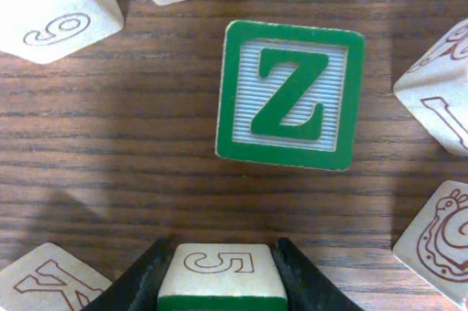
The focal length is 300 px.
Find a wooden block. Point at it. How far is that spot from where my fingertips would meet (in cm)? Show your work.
Where the fingertips would meet: at (217, 255), depth ≈ 9.5 cm
Wooden block: at (223, 279), depth ≈ 7.5 cm
Ahead = object depth - fingertip depth = 7.5 - 9.5 = -2.0 cm
Right of the fingertips ≈ 0.2 cm
Down from the fingertips ≈ -0.1 cm
Distance = sqrt(ahead^2 + right^2 + down^2) = sqrt((-2.0)^2 + 0.2^2 + (-0.1)^2) = 2.0 cm
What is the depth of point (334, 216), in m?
0.096
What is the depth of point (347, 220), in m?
0.096
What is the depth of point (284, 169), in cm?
9.5
